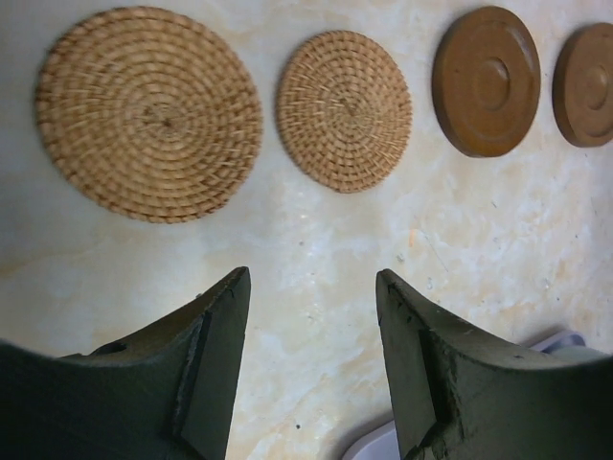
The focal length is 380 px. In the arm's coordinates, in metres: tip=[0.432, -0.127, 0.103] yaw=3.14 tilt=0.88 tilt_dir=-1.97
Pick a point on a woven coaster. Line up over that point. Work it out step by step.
Woven coaster: at (149, 112)
Where the gripper would land: (256, 251)
Gap right in the image ≈ -0.057 m
Gap up in the image ≈ 0.076 m
Image right, in the arm's axes = (cos(yaw), sin(yaw)) = (cos(3.14), sin(3.14)) = (-1.000, 0.002)
Image up, in the arm's axes = (-sin(yaw), cos(yaw)) = (-0.002, -1.000)
Move = gap right × image right + gap up × image up = -0.057 × (-1.000, 0.002) + 0.076 × (-0.002, -1.000) = (0.057, -0.076) m
Goal = tip + move = (0.432, -0.127) + (0.057, -0.076) = (0.489, -0.203) m
Length of the move = √(0.057² + (-0.076)²) = 0.095 m
Already lined up (within 0.02 m)? 0.095 ≥ 0.02, so no
